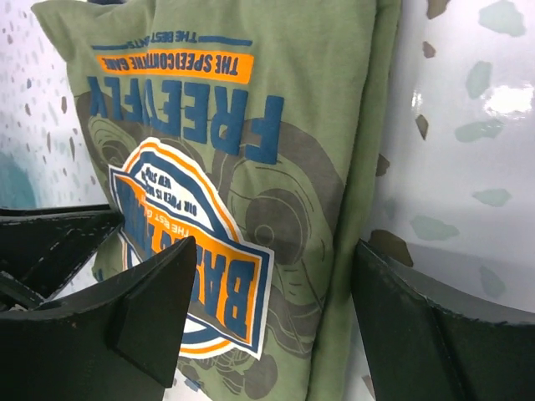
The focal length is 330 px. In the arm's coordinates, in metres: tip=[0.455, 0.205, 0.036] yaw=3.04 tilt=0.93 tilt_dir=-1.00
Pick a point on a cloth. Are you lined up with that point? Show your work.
Cloth: pixel (231, 113)
Going straight down, the gripper lands at: (271, 245)
Gap right in the picture ≈ -0.015 m
Gap up in the picture ≈ 0.058 m
Picture right, in the arm's axes = (cos(yaw), sin(yaw)) = (cos(3.04), sin(3.04)) = (-0.995, 0.101)
Picture up, in the arm's axes = (-sin(yaw), cos(yaw)) = (-0.101, -0.995)
Move = gap right × picture right + gap up × picture up = -0.015 × (-0.995, 0.101) + 0.058 × (-0.101, -0.995) = (0.009, -0.059) m
Target = tip + move = (0.455, 0.205) + (0.009, -0.059) = (0.464, 0.146) m
Distance to move = √(0.009² + (-0.059)²) = 0.060 m
Lined up (within 0.02 m)? 0.060 ≥ 0.02, so no
